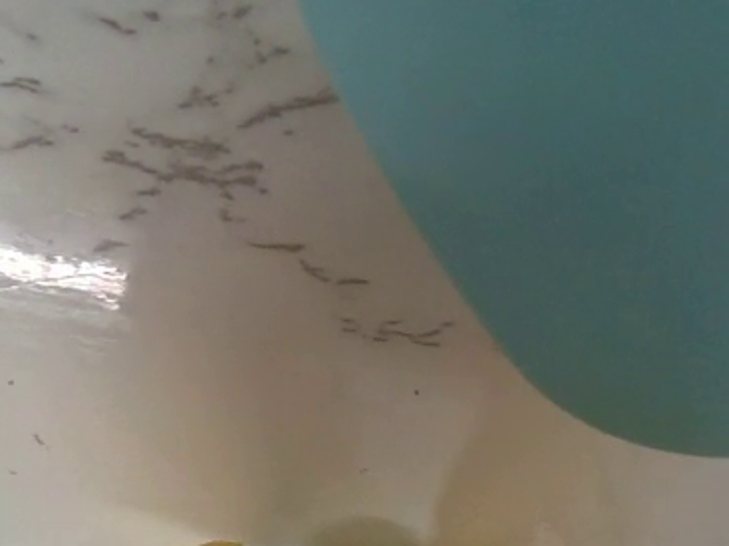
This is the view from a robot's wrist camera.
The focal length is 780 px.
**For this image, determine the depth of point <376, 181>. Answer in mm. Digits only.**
72

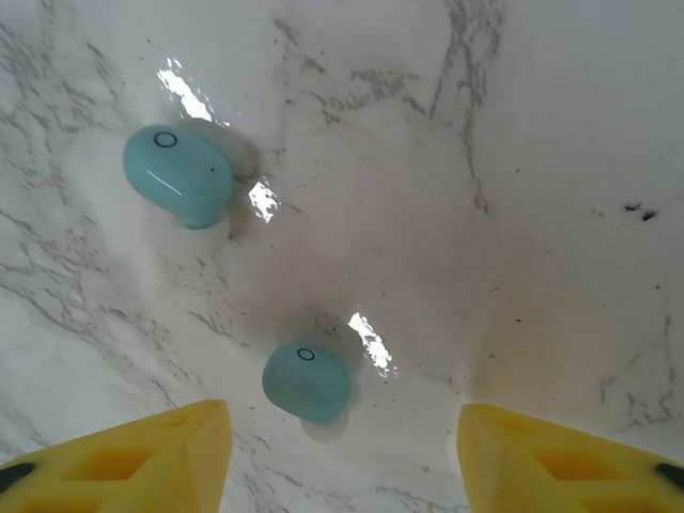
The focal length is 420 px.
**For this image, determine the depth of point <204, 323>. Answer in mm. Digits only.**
107

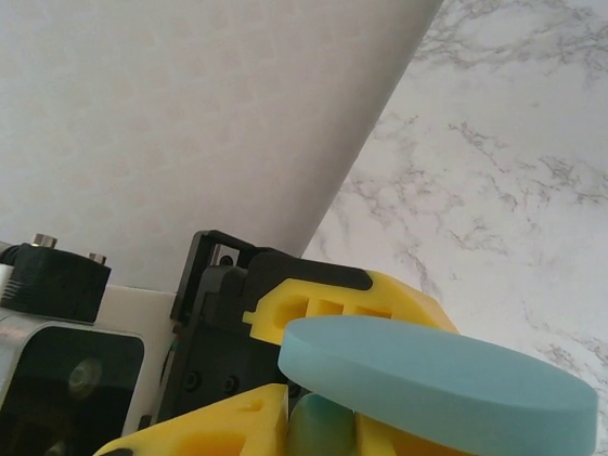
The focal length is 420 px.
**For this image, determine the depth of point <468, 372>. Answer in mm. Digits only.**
69

